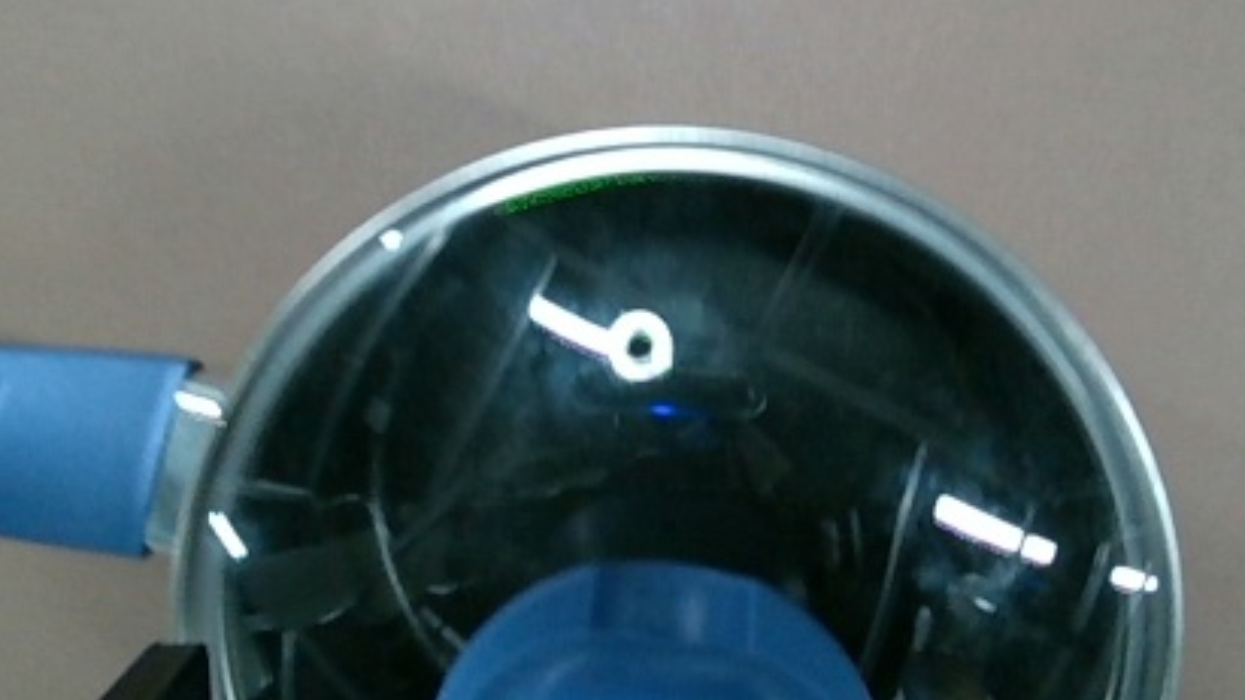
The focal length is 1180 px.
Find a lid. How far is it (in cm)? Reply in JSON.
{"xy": [710, 350], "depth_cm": 19.8}
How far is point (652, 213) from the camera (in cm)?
19.5
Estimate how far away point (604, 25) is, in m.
0.277
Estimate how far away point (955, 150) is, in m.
0.276
